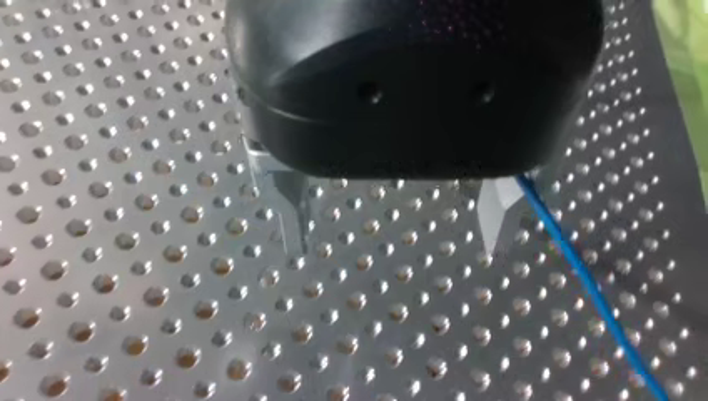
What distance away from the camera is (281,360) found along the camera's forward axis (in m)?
0.20

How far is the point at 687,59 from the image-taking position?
397mm

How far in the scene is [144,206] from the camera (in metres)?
0.23

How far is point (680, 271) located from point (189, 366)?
10.26 inches

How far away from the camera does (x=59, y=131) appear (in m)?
0.23

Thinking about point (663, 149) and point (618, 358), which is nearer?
point (618, 358)

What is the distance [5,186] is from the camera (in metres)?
0.21

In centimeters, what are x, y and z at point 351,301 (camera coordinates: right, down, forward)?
(-0.4, 3.8, 22.5)

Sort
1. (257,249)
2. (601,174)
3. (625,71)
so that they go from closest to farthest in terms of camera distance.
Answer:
(257,249), (601,174), (625,71)

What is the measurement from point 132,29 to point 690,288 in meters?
0.33

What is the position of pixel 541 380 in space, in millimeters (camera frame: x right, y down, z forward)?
(82, 74, 229)

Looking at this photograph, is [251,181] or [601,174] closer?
[251,181]

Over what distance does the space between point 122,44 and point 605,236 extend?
0.28 meters

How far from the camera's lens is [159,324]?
7.89 inches

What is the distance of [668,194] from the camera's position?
0.31 meters

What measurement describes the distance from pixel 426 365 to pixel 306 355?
5.2 centimetres

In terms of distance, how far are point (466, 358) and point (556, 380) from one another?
0.04m

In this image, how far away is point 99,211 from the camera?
0.22 metres

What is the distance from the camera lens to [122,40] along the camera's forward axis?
27.1 cm

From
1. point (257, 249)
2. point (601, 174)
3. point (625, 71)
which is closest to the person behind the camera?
point (257, 249)

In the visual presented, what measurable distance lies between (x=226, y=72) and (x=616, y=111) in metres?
0.25

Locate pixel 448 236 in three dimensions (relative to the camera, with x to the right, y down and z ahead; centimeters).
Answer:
(4.5, 1.0, 25.7)

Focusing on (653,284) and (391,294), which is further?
(653,284)
